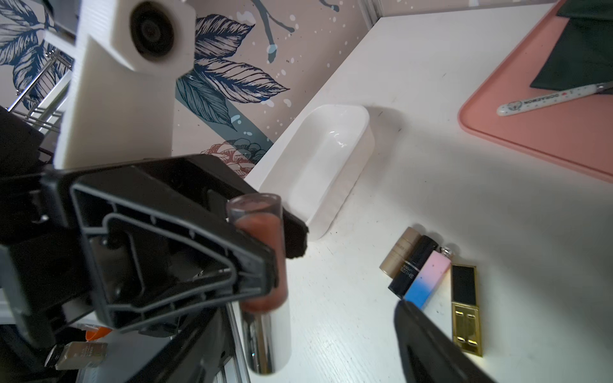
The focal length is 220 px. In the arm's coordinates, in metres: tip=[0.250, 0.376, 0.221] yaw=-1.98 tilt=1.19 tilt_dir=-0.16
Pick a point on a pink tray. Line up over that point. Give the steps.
Pink tray: at (556, 137)
Going straight down, the gripper lands at: (309, 311)
Error right in the picture ~ 0.210 m
Error up in the picture ~ 0.177 m
Picture right, in the arm's axes = (cos(yaw), sin(yaw)) = (cos(-1.98), sin(-1.98)) = (-0.398, -0.917)
Picture up, in the arm's axes = (-sin(yaw), cos(yaw)) = (0.917, -0.398)
Move = error right * picture right + error up * picture up = 0.210 * (-0.398, -0.917) + 0.177 * (0.917, -0.398) = (0.079, -0.263) m
Goal = tip + move = (0.250, 0.376) + (0.079, -0.263) = (0.329, 0.113) m
Length of the move = sqrt(0.079**2 + (-0.263)**2) = 0.275 m
Lined up before moving (within 0.02 m)? 0.275 >= 0.02, so no
